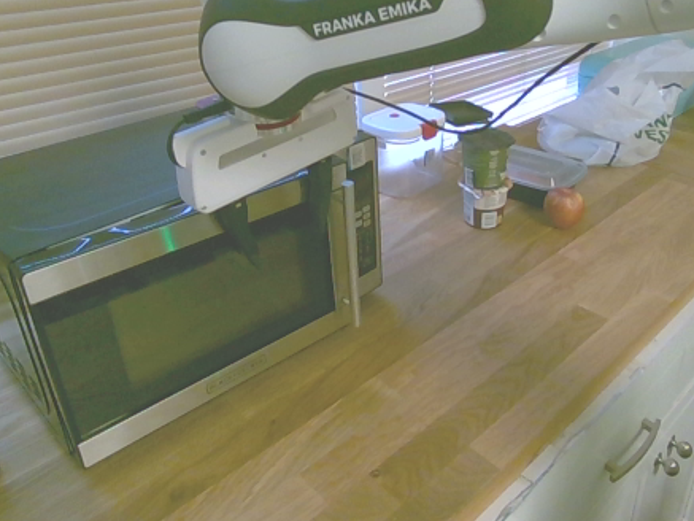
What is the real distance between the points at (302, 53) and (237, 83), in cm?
5.6
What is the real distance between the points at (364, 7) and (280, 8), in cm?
6.2
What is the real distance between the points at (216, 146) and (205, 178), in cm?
3.1
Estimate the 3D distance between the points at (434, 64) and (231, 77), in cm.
14.5
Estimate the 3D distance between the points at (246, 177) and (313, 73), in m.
0.219
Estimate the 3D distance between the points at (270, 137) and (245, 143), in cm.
2.8
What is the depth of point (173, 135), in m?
0.553
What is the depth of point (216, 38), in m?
0.432
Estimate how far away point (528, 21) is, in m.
0.366
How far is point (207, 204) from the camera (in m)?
0.586
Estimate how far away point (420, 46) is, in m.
0.391
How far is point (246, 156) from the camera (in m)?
0.603
